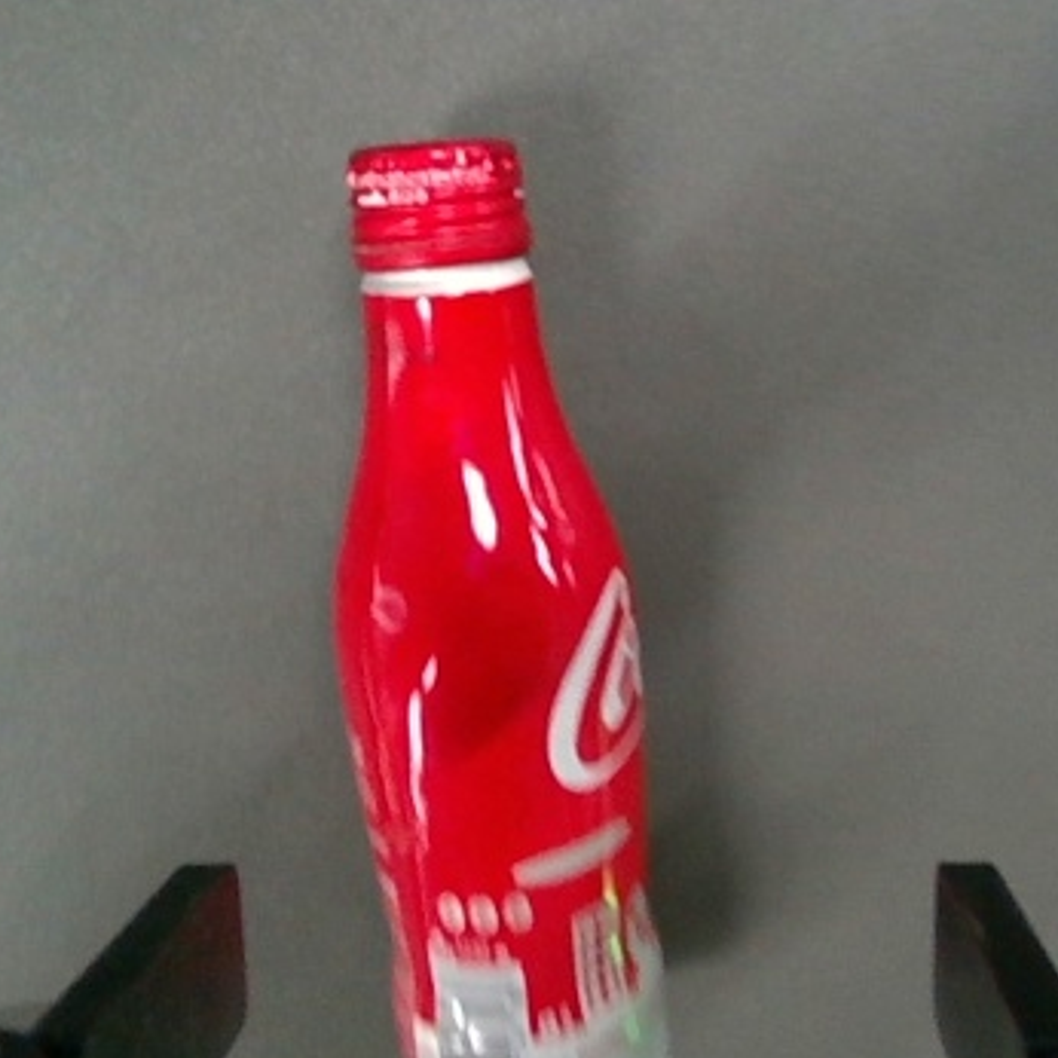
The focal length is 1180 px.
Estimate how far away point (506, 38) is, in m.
0.198
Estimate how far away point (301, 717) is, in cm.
22.6
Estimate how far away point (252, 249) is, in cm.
20.2
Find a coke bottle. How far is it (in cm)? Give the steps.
Location: (490, 671)
Edge pixels: (344, 685), (639, 652)
Size in the image = √((639 − 344)² + (685 − 652)²) = 297 px
Real size ≈ 4.6 cm
Depth = focal length × real size ÷ size in the image = 1180 × 4.6 ÷ 297 = 18.3 cm
